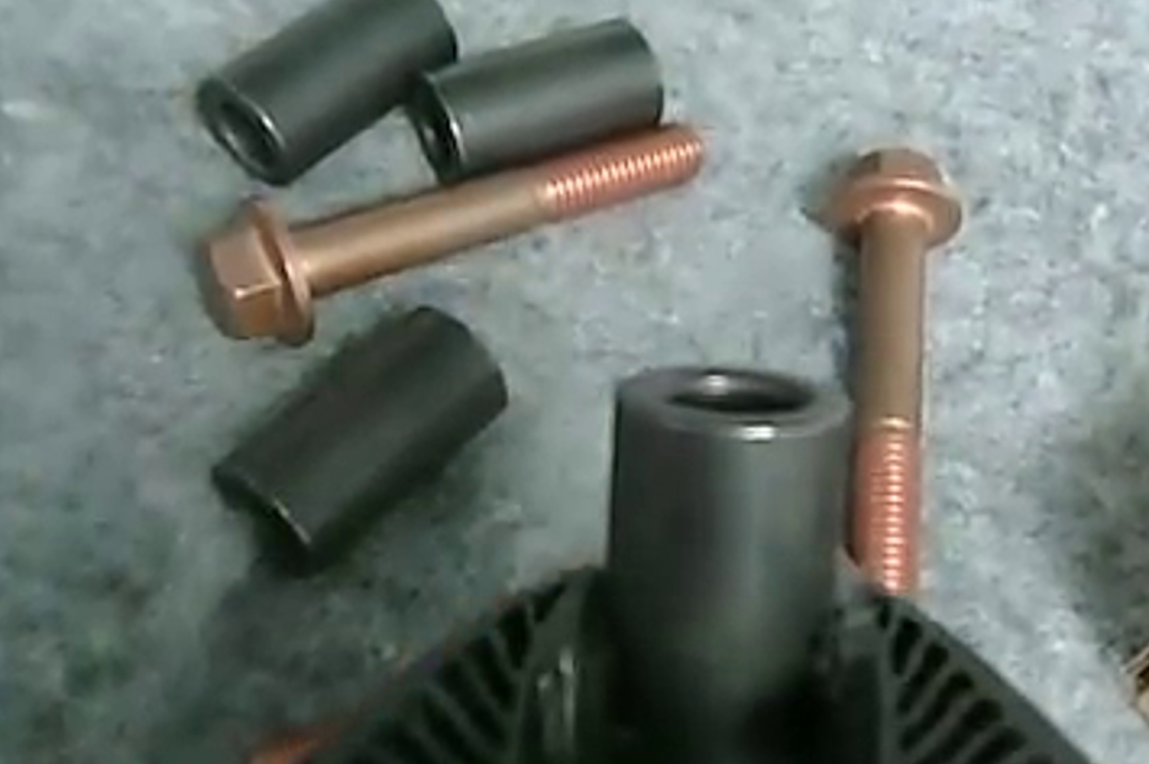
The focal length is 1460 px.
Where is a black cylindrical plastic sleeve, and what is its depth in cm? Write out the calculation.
Pixel: (305, 92)
Edges: (294, 24), (366, 128)
Apparent size = sqrt((366 - 294)^2 + (128 - 24)^2) = 126 px
Physical size: about 1.7 cm
Depth = focal length * physical size / apparent size = 1460 * 1.7 / 126 = 19.7 cm
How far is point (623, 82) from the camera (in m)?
0.213
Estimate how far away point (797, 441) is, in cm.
11.6
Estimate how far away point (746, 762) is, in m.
0.120
